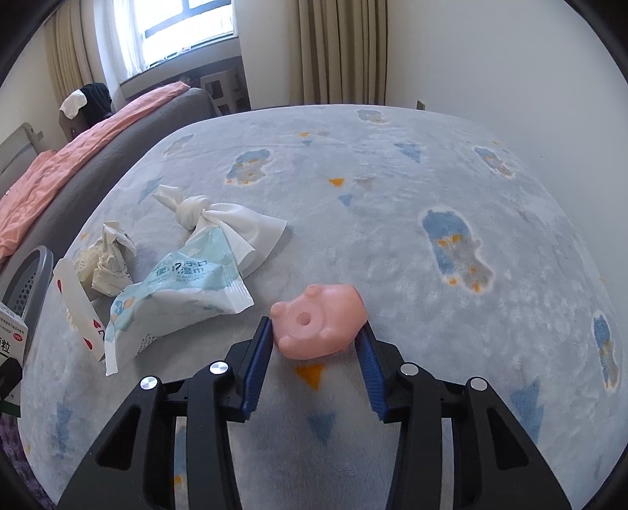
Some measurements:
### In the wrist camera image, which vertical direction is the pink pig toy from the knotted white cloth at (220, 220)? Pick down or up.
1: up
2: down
2

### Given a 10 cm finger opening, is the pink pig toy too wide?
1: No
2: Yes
1

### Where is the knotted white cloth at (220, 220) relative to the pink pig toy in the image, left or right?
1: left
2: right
1

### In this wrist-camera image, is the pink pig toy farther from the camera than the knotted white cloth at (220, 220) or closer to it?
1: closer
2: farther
1

